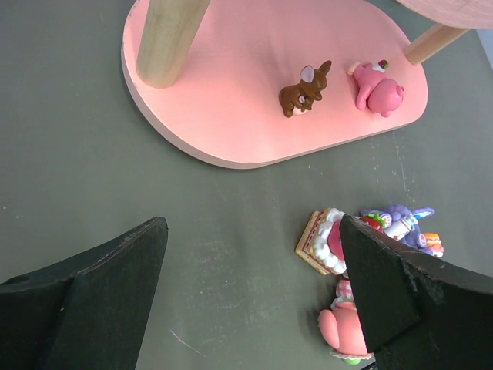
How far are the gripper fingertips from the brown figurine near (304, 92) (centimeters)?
15
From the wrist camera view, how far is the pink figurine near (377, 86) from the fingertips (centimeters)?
24
